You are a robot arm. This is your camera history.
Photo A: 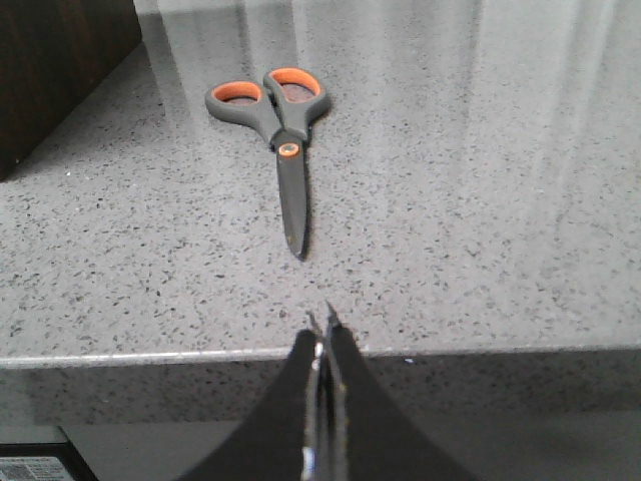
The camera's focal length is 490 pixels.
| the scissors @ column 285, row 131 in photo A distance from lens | 0.28 meters |
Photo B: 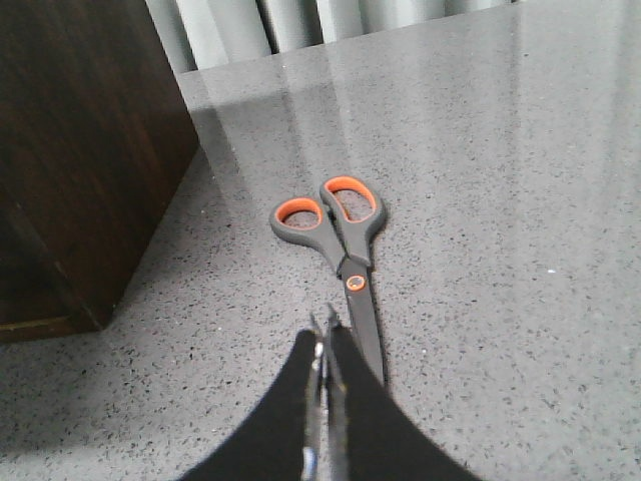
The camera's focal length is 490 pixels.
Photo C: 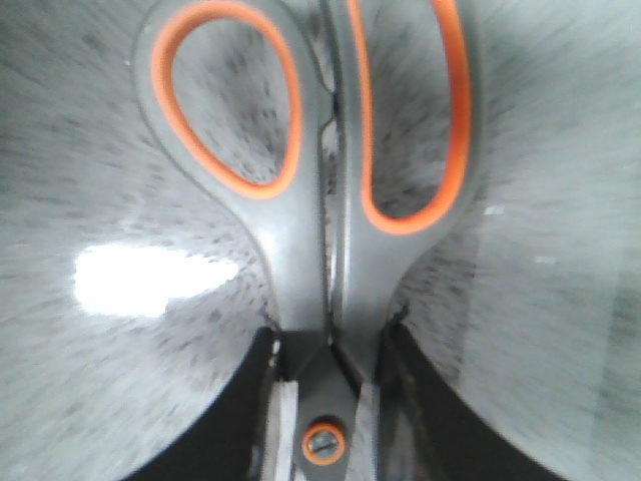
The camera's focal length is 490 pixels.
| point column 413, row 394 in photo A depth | 0.17 meters |
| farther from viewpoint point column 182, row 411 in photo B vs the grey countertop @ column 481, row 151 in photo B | The grey countertop @ column 481, row 151 in photo B |
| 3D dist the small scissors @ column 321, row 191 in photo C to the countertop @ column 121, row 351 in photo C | 0.10 meters |
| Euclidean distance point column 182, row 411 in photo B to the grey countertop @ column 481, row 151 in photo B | 0.28 meters |
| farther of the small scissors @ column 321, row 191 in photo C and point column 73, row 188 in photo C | Point column 73, row 188 in photo C |
